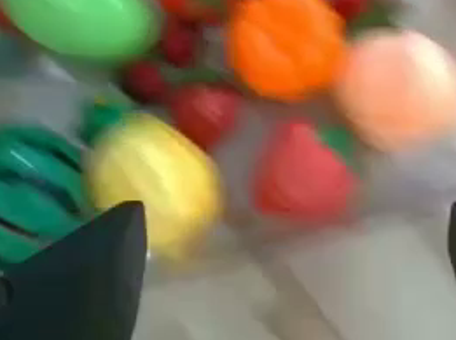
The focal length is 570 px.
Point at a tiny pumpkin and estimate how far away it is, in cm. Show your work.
Pixel: (287, 49)
Edges: (228, 42), (345, 42)
Size in the image = 345 - 228 = 117 px
Real size ≈ 5.1 cm
Distance from the camera = focal length · real size / size in the image = 570 · 5.1 / 117 = 24.8 cm
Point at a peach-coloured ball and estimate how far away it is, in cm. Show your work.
Pixel: (404, 98)
Edges: (372, 34), (425, 140)
Size in the image = √((425 - 372)² + (140 - 34)²) = 119 px
Real size ≈ 5.1 cm
Distance from the camera = focal length · real size / size in the image = 570 · 5.1 / 119 = 24.4 cm
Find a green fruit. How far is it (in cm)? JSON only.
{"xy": [74, 2], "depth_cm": 24.4}
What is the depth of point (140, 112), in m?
0.266
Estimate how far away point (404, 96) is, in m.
0.236
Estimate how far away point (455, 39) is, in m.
0.294
